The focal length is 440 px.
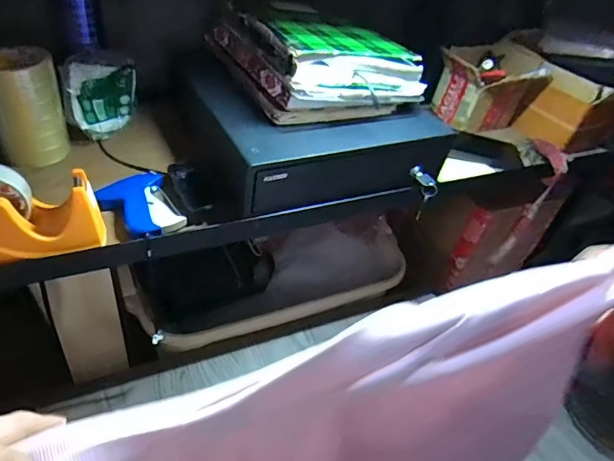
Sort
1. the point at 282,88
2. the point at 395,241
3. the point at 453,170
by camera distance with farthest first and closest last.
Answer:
1. the point at 395,241
2. the point at 453,170
3. the point at 282,88

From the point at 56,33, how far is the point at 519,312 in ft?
2.555

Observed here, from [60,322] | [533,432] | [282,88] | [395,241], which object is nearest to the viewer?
[533,432]

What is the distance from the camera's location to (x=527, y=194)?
0.899 metres

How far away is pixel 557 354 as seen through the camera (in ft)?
1.301

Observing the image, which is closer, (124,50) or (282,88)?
(282,88)

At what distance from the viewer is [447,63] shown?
89.2 cm

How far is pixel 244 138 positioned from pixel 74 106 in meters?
0.287

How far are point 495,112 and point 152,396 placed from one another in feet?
2.681

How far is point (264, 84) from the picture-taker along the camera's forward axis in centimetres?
62.5

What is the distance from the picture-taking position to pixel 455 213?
35.88 inches

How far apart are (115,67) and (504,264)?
0.841 metres

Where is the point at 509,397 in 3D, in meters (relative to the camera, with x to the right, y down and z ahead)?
(0.182, 0.154, 0.433)

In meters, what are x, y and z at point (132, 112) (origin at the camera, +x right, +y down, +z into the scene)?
(-0.300, -0.202, 0.719)

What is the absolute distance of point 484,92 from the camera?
846 mm

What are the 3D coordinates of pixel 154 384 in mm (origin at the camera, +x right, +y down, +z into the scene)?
(-247, 248, 681)

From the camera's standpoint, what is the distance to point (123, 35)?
2.440 feet

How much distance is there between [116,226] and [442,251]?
66.6cm

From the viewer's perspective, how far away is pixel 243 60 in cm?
67.3

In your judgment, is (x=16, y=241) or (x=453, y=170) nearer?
(x=16, y=241)

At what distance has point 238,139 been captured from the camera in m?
0.565

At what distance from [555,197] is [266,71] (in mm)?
653
